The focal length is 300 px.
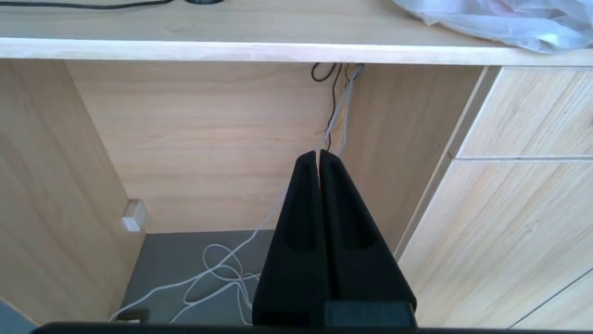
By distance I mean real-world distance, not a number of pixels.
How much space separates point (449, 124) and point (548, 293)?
643 mm

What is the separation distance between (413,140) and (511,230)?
9.28 inches

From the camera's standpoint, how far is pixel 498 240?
0.548 metres

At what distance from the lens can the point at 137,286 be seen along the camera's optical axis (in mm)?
1053

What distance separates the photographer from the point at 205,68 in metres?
0.777

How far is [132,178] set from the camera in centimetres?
99.3

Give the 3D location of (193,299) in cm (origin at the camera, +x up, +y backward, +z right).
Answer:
(-43.2, -103.7, -35.8)

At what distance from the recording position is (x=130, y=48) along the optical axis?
0.882ft

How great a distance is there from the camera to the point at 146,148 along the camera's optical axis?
92.2cm

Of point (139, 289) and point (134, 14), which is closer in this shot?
point (134, 14)

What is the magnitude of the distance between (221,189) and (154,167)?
23.0cm

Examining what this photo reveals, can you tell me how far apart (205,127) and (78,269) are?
0.500 metres

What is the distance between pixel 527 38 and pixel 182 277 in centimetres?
112.7

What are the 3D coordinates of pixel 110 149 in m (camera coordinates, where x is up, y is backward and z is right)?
(0.067, -0.910, -0.562)

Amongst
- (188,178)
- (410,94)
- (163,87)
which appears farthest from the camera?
(188,178)

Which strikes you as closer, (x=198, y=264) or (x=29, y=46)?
(x=29, y=46)

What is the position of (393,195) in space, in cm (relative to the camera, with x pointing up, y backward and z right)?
(-4.4, -58.3, 18.1)

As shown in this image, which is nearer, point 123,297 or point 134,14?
point 134,14

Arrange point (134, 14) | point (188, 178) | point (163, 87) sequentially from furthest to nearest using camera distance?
1. point (188, 178)
2. point (163, 87)
3. point (134, 14)

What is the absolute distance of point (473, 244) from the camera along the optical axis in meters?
0.547

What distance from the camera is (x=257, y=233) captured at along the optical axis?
1220 millimetres

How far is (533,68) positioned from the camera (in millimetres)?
322

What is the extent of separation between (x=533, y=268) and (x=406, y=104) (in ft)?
1.491
